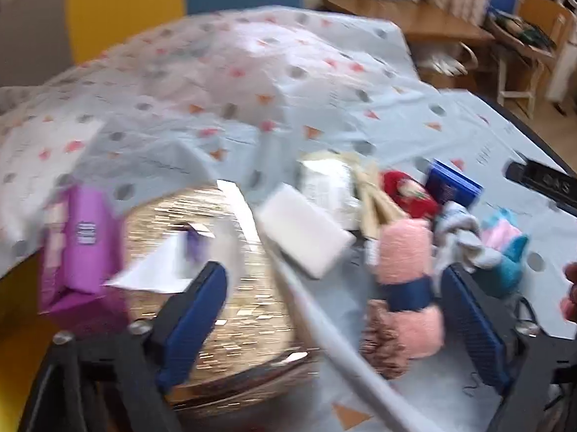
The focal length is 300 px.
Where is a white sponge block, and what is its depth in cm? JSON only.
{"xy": [304, 230], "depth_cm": 31.1}
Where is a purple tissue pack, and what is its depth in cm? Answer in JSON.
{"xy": [80, 245], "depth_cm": 14.8}
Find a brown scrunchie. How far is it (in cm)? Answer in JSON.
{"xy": [384, 338], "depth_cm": 22.6}
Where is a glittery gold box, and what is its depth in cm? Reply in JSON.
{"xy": [258, 309], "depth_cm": 17.4}
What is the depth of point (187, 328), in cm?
7.8
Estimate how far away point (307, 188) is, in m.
0.353
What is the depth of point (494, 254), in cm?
24.9
